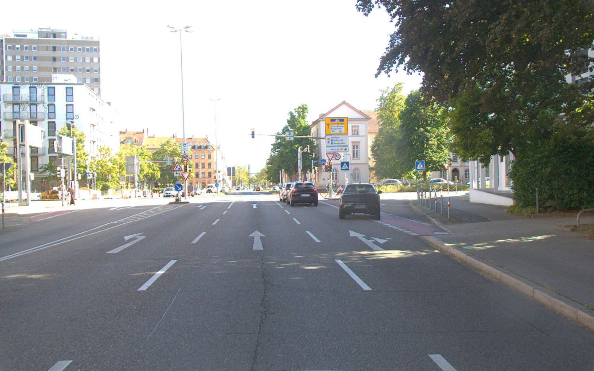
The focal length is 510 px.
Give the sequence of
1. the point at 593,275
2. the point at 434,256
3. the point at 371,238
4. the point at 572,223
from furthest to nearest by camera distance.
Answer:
the point at 572,223 → the point at 371,238 → the point at 434,256 → the point at 593,275

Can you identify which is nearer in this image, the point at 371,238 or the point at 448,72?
the point at 448,72

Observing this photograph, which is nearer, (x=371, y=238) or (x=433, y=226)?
(x=371, y=238)

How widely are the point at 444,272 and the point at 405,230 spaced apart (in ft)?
26.1

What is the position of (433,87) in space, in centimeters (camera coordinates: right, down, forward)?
(353, -241, 1307)

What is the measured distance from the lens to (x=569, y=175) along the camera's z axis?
18.2m

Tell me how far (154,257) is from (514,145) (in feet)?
60.5

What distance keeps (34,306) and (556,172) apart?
57.7 ft

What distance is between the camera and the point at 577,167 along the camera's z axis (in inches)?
716

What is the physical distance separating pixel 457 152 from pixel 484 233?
33.5ft

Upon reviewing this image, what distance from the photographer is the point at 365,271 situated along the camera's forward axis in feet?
29.1

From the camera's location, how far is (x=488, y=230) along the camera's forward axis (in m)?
15.9

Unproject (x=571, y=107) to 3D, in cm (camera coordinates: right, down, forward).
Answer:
(763, -207, 1401)

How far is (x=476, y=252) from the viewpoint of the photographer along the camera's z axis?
10.5m

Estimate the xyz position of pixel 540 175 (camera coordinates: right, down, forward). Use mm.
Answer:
(9011, -340, 18683)

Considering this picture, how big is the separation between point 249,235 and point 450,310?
9.35m

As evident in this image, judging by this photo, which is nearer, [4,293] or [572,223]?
[4,293]

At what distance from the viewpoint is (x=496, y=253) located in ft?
34.0

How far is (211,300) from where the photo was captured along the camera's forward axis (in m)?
6.77

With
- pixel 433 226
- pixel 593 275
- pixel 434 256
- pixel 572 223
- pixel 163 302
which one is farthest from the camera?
pixel 433 226

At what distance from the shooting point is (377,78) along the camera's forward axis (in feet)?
43.2

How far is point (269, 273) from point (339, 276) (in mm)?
1205

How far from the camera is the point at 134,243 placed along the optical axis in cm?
1357
